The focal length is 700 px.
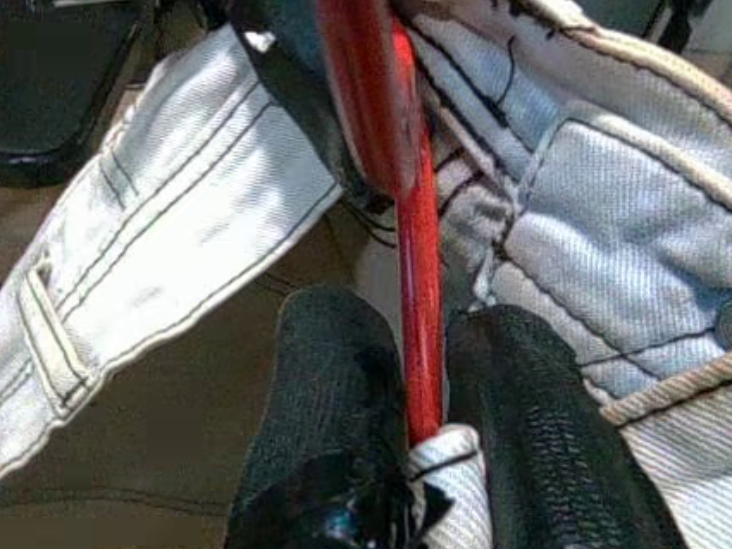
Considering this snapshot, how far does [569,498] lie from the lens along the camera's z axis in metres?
0.06

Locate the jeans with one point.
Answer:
[643, 202]

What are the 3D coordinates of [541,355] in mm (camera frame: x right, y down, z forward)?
(18, 9, 73)

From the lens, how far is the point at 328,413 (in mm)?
70

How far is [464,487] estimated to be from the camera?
2.96 inches

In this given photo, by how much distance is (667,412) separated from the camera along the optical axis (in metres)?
0.09

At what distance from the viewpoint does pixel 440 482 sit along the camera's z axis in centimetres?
7.2

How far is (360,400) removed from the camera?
73mm

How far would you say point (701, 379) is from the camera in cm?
8.6

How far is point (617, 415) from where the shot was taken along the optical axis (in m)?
0.09
